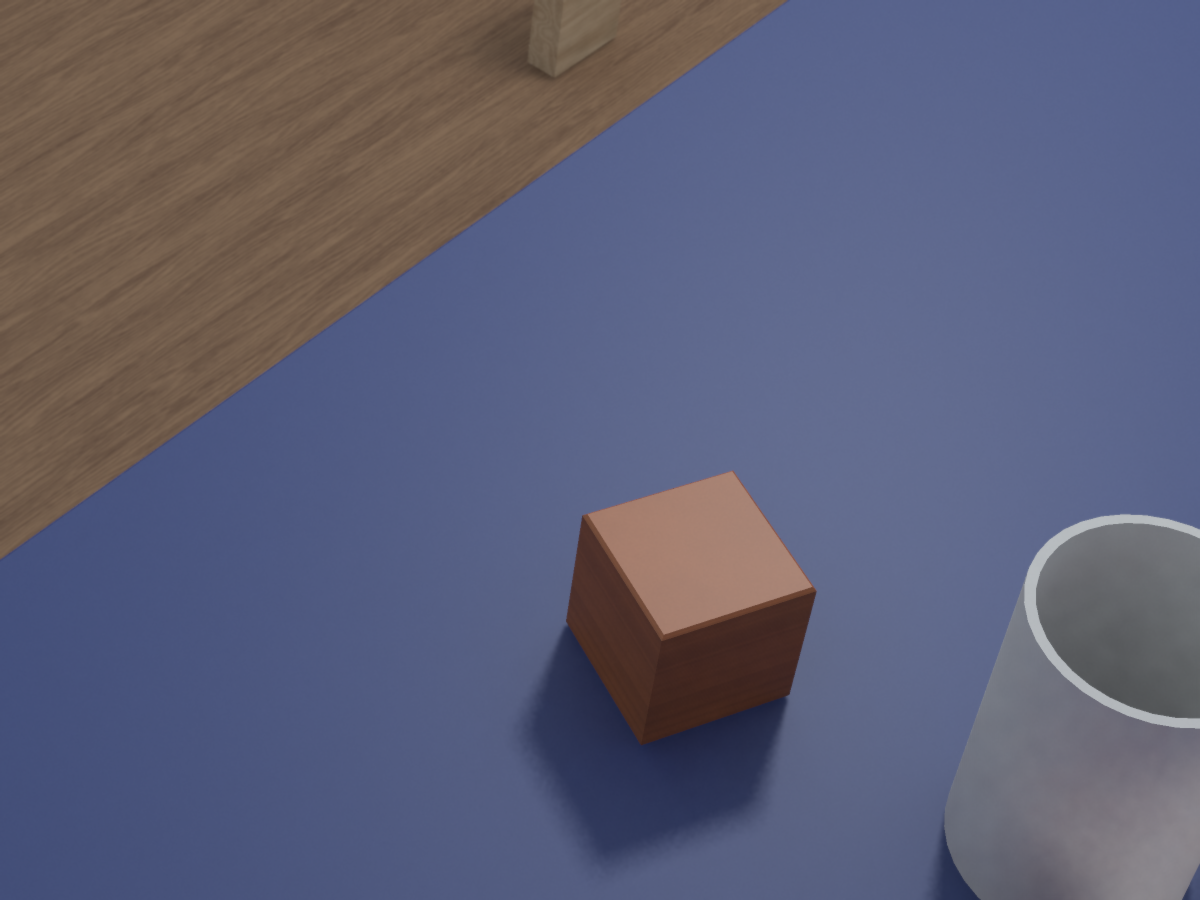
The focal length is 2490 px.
What distance is there between the cube at (688, 606) and the spot at (962, 700), in cm? -> 10.1 centimeters
Find the distance between the spot at (1040, 658) and the camera. Measure in cm. -> 61.8 centimeters
From the camera's point of view, how much farther is the spot at (962, 700) than the spot at (1091, 699), in cm? -> 12.0 centimeters
